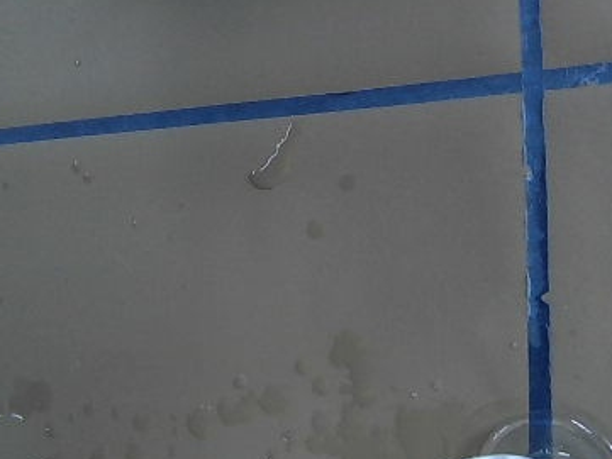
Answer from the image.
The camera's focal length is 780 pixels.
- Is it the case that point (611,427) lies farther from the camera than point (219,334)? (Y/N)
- N
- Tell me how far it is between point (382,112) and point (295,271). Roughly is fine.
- about 0.09 m
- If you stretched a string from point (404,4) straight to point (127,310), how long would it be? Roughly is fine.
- about 0.22 m
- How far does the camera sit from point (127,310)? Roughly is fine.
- about 0.45 m
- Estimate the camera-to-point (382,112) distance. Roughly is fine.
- about 0.40 m
